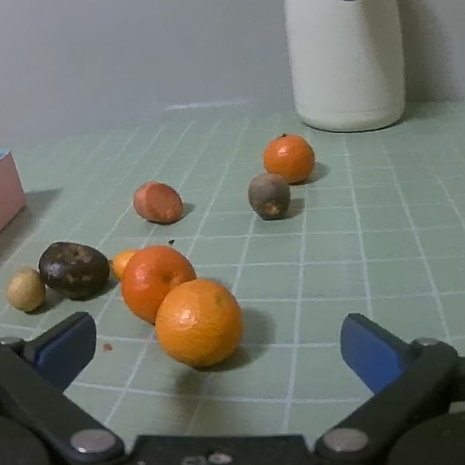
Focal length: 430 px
1. Compared to 8 centimetres, is the reddish fruit located at column 158, row 203 wider? Write 1 for yes and 0 for no.
0
2. How distant is the white jug located at column 341, row 27 from the small tan fruit located at column 26, row 289? Measure in cm.
35.8 centimetres.
3. Depth of the small tan fruit located at column 26, row 289 from the viewer? Measure in cm.
23.5 centimetres.
4. is the small dark fruit located at column 269, row 196 thinner than 7.1 centimetres across
Write 1 for yes and 0 for no.
1
5. depth of the small dark fruit located at column 269, row 196
Measure in cm.
28.9 centimetres.
6. Please determine how far apart the mandarin located at column 288, row 157 and the large orange located at column 200, row 324 are. Measure in cm.
19.1 centimetres.
7. How far is the reddish fruit located at column 158, row 203 from where the picture was taken? Measure in cm.
31.2 centimetres.
